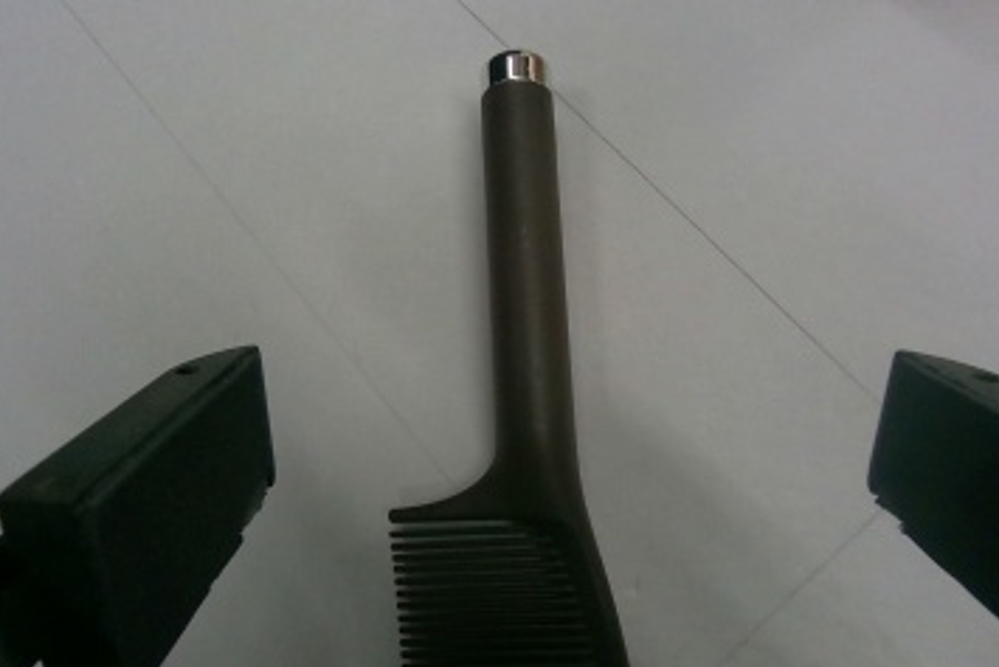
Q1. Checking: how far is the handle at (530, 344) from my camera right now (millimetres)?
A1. around 144 mm

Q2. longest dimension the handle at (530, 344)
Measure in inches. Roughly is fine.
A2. around 4 in

